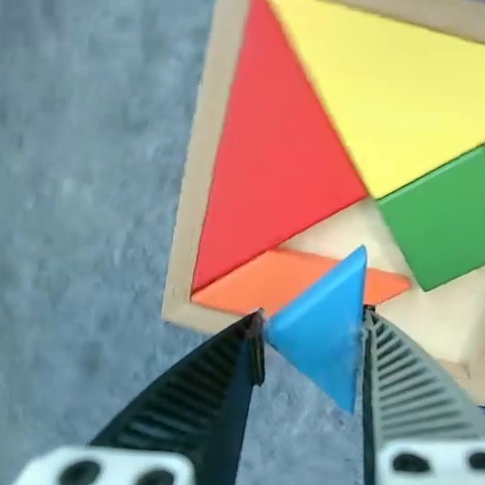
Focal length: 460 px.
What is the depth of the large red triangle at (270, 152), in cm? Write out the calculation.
Physical size ≈ 4.1 cm
Opposite edges: (220, 143), (353, 169)
Apparent size = sqrt((353 - 220)^2 + (169 - 143)^2) = 136 px
Depth = focal length * physical size / apparent size = 460 * 4.1 / 136 = 13.9 cm
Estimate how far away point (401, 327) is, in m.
0.158
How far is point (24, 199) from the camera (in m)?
0.162
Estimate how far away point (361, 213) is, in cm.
14.7
